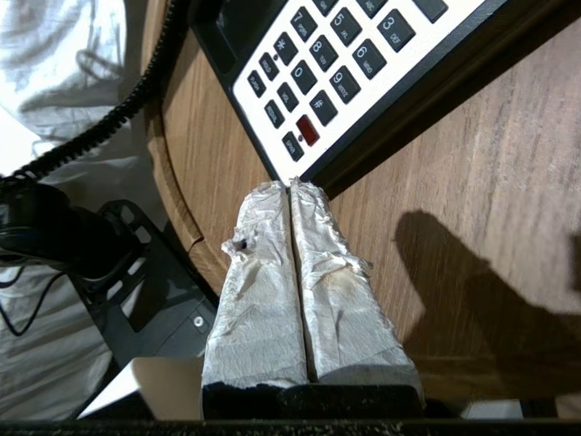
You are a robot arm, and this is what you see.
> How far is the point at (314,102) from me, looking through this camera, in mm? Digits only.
193
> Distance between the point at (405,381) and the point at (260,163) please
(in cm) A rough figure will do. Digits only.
21
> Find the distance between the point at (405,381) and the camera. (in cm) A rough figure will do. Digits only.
7
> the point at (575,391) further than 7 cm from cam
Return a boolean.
true
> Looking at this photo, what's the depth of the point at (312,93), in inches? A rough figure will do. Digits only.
8
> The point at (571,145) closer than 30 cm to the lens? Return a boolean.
true
